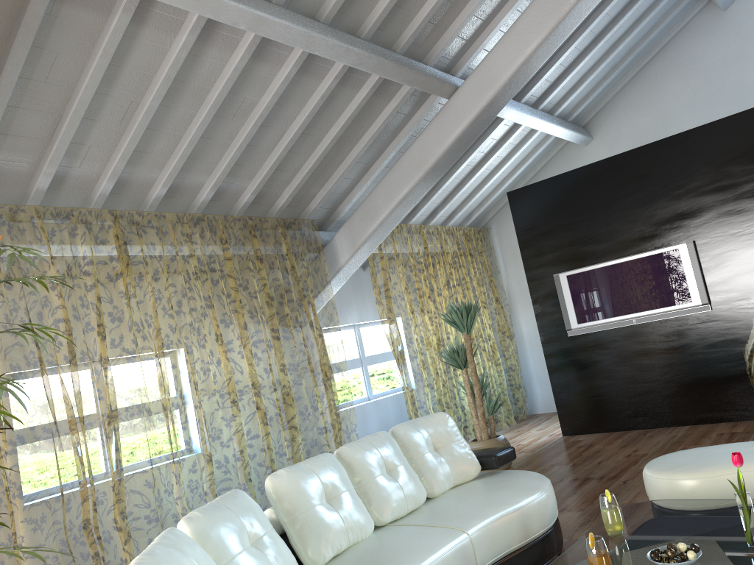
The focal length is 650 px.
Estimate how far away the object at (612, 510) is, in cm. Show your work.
Opposite edges: (605, 490), (616, 536)
True size: about 19.4 cm
Size in the image = sqrt((616 - 605)^2 + (536 - 490)^2) = 47 px
Distance = focal length * true size / size in the image = 650 * 19.4 / 47 = 268.3 cm
